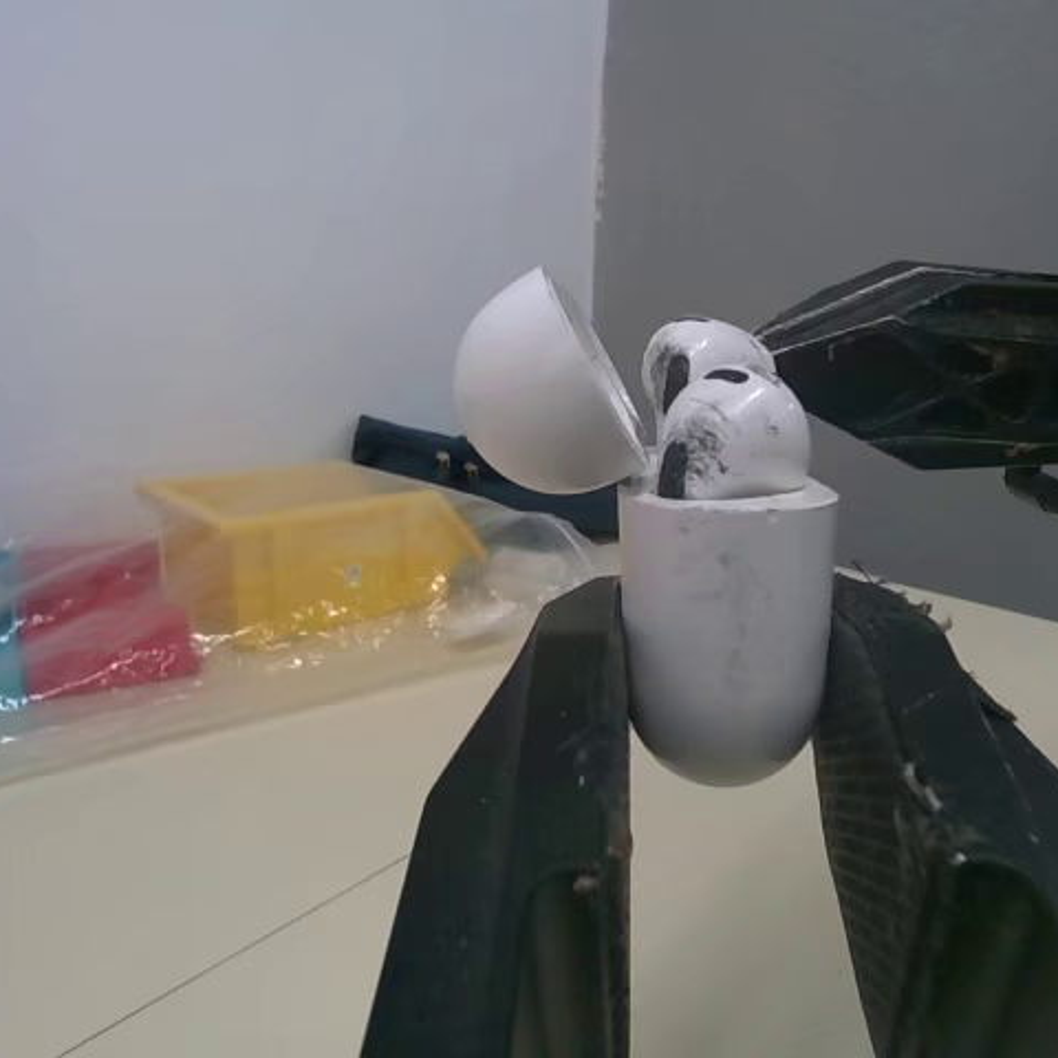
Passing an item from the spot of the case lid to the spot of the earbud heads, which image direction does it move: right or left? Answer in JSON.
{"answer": "right"}

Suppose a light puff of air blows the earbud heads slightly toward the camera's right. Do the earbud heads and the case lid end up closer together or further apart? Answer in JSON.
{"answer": "further apart"}

